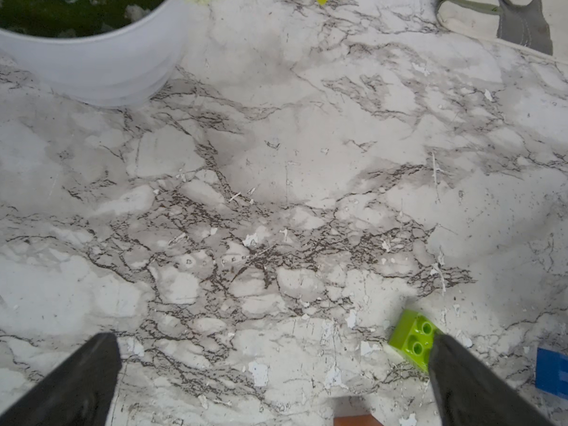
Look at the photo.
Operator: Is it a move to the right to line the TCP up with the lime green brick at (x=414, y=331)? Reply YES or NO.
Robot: YES
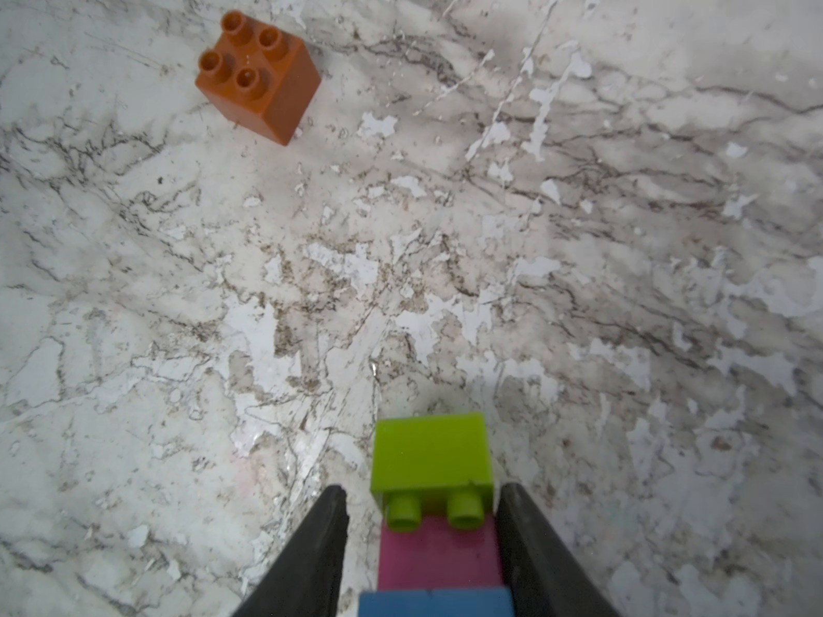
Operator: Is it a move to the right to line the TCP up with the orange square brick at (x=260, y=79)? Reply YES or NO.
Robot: NO
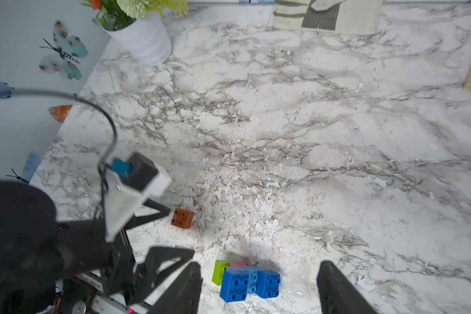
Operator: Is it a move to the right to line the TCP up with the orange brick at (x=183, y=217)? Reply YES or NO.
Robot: NO
